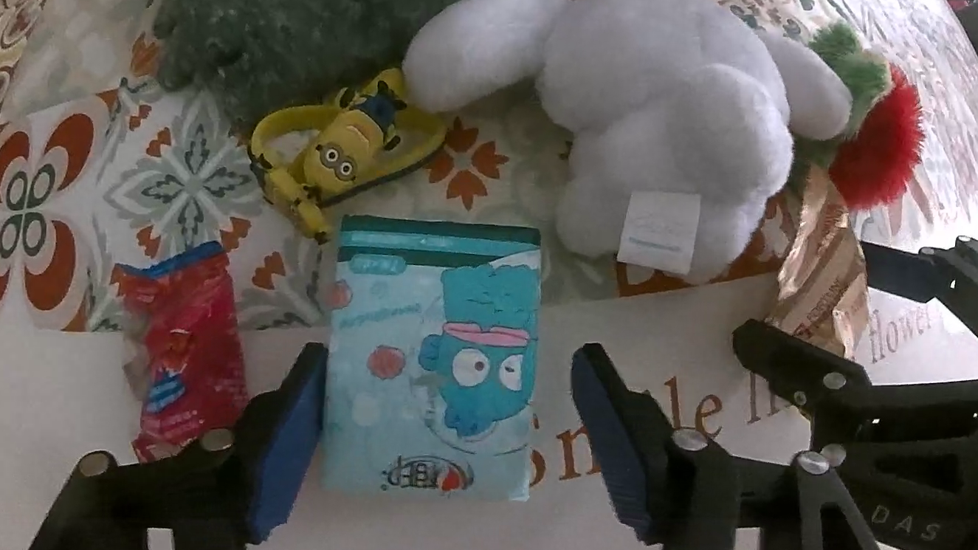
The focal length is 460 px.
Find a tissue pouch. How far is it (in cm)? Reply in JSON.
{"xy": [432, 351], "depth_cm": 10.2}
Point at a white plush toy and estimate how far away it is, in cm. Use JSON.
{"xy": [670, 98], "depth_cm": 9.7}
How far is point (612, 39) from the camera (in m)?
0.106
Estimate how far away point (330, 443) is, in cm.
9.6
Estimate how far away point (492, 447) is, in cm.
9.8
